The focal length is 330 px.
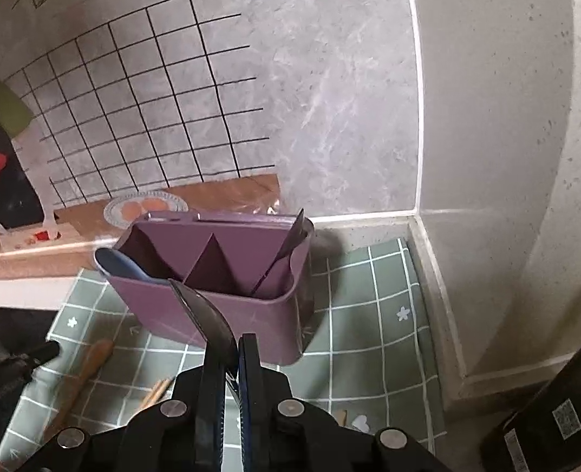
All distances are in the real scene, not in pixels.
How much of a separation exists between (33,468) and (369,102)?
322mm

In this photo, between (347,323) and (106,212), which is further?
(106,212)

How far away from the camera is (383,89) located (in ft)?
0.897

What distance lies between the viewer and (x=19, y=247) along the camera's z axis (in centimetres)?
42.1

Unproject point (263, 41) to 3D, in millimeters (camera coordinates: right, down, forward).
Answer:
(-16, -166, 250)

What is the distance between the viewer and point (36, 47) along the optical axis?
0.229 meters

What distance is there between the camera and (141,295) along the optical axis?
0.275 metres

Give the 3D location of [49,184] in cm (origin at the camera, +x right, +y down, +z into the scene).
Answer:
(-30.5, -7.2, 34.4)

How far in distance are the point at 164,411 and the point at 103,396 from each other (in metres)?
0.290

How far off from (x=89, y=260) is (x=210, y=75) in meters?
0.315

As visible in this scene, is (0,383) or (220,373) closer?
(220,373)

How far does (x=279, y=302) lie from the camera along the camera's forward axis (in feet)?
0.754

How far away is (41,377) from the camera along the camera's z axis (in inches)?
11.42

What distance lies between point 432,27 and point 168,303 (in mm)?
316

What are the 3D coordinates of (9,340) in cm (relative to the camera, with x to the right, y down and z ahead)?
(-40.2, 15.0, 33.9)

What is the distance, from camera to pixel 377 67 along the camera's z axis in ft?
0.856

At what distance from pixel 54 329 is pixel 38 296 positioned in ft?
0.398

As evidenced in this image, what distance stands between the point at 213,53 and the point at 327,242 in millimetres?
230

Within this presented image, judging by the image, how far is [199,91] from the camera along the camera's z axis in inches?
11.02

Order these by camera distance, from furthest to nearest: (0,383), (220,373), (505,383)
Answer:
(505,383) → (0,383) → (220,373)

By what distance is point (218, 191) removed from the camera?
35.1 cm

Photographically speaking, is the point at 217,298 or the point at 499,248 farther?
the point at 217,298

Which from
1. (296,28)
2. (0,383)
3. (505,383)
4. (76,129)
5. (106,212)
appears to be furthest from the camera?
(106,212)
